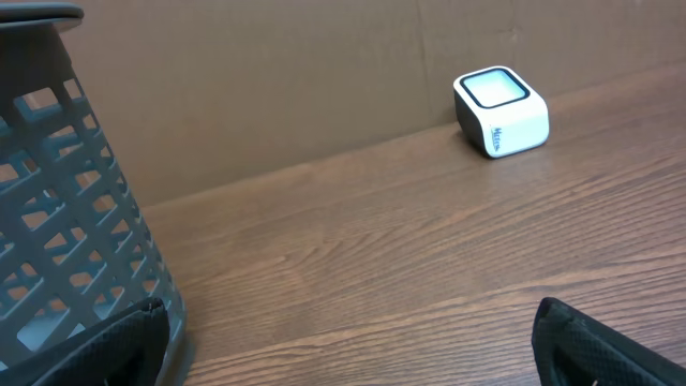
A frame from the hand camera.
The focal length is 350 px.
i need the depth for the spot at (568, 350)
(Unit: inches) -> 2.9 in or so.
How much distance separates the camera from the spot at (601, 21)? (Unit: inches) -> The spot at (601, 21) sits about 21.7 in away.
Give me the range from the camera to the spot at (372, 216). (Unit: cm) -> Roughly 43.3 cm from the viewpoint.
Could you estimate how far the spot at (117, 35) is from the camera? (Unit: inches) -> The camera is 21.1 in from the spot at (117, 35).
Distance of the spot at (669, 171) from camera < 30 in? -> Yes
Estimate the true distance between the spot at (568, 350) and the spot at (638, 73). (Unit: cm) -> 72.7 cm or so.
